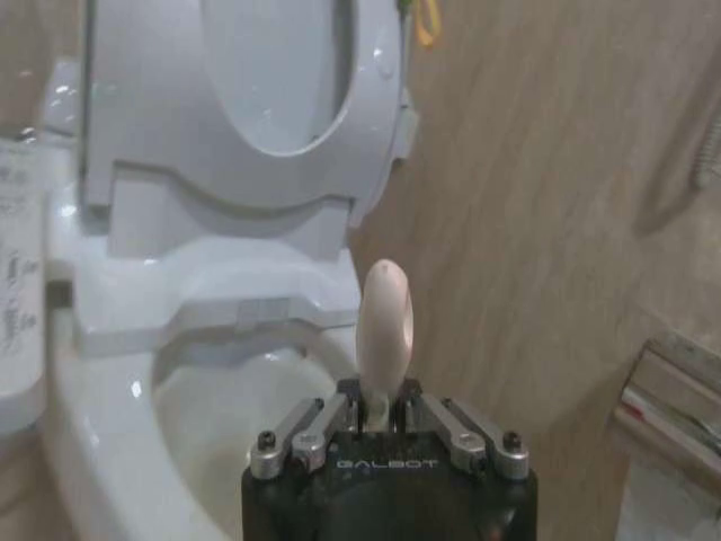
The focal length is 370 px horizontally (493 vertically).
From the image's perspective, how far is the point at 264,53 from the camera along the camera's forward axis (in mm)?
418

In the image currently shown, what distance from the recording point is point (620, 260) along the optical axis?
577 millimetres

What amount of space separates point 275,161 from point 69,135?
0.822 feet

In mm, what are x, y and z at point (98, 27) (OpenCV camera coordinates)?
(-215, -154, 296)

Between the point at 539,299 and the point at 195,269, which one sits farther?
the point at 539,299

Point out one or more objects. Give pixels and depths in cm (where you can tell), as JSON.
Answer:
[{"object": "lid", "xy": [135, 102], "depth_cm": 33.7}, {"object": "bowl", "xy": [124, 416]}]

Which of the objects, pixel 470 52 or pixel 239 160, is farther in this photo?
pixel 470 52

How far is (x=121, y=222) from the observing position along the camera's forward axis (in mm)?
392

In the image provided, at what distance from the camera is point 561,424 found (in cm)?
66.9

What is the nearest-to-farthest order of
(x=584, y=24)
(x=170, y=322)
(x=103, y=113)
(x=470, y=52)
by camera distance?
(x=103, y=113)
(x=170, y=322)
(x=584, y=24)
(x=470, y=52)

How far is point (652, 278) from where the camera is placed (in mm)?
552

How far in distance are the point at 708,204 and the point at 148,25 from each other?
68.7 cm

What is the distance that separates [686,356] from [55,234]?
2.649ft

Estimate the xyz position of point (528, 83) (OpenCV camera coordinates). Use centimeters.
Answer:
(30.5, -26.7, 66.3)

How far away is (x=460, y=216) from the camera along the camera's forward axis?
78.8cm

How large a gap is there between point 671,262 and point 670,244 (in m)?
0.021

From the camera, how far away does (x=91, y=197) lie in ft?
1.219

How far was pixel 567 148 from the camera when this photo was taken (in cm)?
62.0
